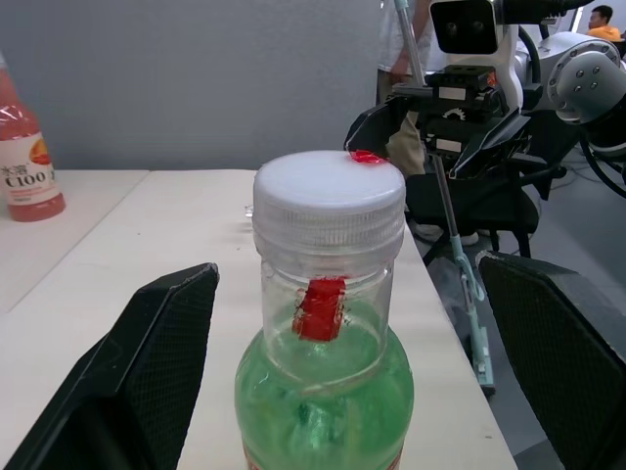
Prompt: Less than 5 cm from the camera: is that where pixel <365, 362> is? Yes or no?
Response: No

Prompt: Which one is farther, camera-wise: pixel <31, 180> or pixel <368, 443>?
Response: pixel <31, 180>

Prompt: Estimate the real-world distance between pixel <31, 180> and pixel <22, 286>. [cm]
Response: 17.2

Prompt: What's the depth of pixel <22, 286> in this frame, in cm?
Response: 37.4

Prompt: What's the distance from my viewpoint to pixel <585, 121>, in cm?
Response: 30.9

Prompt: Pixel <334, 254> is how far from the camera, in cm?
Response: 8.1

Prompt: From the camera, how far is pixel <377, 185>, in cm?
Response: 8.5

